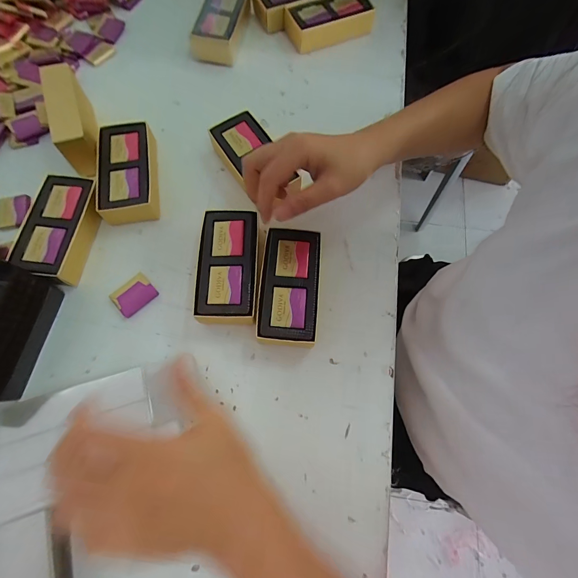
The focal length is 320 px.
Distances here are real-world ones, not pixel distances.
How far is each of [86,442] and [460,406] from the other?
25.3 cm

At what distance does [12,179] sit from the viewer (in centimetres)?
37.9

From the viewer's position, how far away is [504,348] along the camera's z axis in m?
0.235

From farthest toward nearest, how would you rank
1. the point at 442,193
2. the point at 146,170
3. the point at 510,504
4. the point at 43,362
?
1. the point at 442,193
2. the point at 146,170
3. the point at 43,362
4. the point at 510,504

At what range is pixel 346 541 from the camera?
0.867 ft

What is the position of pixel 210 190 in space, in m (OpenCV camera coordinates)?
(-0.095, -0.119, 0.383)

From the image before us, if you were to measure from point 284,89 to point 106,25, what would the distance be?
28.3cm

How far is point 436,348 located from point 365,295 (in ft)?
0.281

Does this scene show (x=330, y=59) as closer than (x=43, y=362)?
No

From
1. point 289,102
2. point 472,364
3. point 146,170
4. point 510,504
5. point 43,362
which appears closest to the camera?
point 510,504

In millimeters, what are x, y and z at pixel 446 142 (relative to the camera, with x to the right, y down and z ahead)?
(164, -152, 329)

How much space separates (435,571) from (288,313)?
1.001 m

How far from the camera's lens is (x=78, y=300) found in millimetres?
328

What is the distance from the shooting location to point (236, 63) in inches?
16.85

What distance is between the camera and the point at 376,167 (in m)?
0.285

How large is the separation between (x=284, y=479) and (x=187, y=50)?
0.534 meters

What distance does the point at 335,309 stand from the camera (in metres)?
0.326

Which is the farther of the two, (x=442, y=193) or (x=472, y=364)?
(x=442, y=193)

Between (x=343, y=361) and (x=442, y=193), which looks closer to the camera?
(x=343, y=361)

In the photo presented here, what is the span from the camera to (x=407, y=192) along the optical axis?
43.71 inches

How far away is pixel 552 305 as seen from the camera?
8.33 inches

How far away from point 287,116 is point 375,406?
1.223 ft

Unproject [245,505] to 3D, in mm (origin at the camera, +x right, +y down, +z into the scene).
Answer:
(-26, 130, 191)
